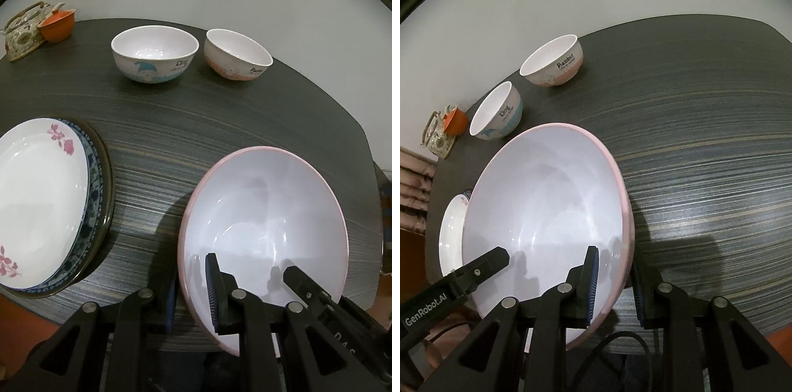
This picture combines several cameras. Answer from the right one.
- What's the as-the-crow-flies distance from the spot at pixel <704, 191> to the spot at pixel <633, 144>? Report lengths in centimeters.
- Somewhere around 9.0 cm.
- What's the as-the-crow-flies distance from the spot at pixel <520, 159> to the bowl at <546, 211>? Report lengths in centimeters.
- Somewhere around 5.0 cm.
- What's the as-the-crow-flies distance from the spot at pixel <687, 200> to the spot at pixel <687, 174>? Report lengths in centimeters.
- Somewhere around 2.7 cm.
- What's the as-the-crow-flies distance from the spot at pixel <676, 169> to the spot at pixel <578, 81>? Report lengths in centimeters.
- Somewhere around 21.3 cm.
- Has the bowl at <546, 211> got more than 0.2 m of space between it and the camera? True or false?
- False
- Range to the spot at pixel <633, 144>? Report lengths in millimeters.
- I'd estimate 194 mm.
